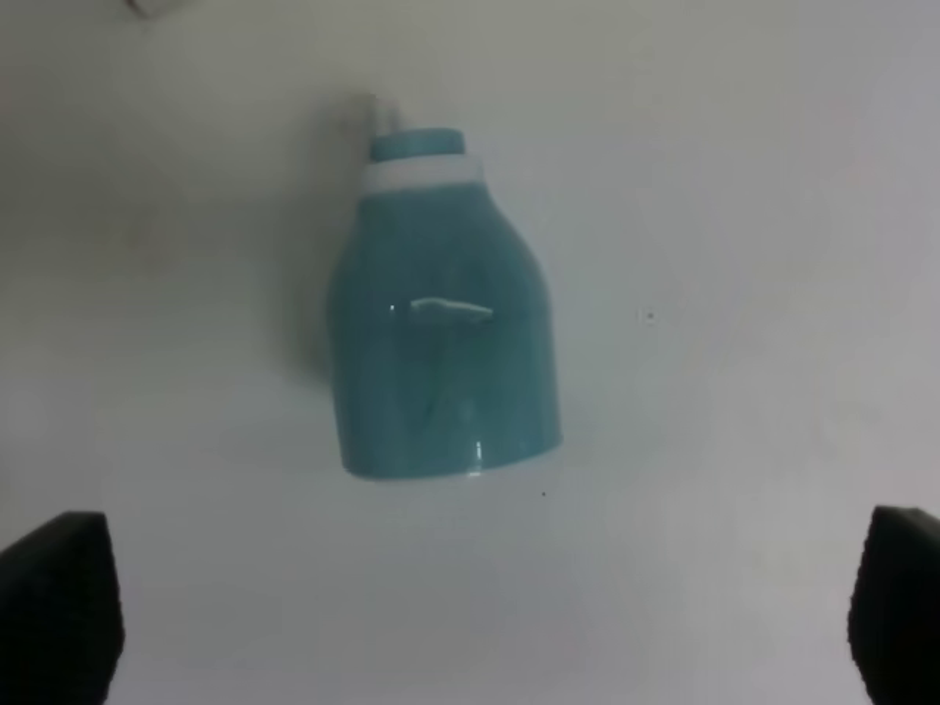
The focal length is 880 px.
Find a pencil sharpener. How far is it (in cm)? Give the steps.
Pixel: (442, 354)
Edges: (424, 127), (451, 474)
Size in the image = √((451 - 424)² + (474 - 127)²) = 348 px
Physical size ≈ 8.7 cm
Distance = focal length × physical size / size in the image = 880 × 8.7 / 348 = 22.0 cm
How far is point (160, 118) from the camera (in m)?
0.292
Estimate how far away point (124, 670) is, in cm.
30.7
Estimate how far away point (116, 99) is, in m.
0.291
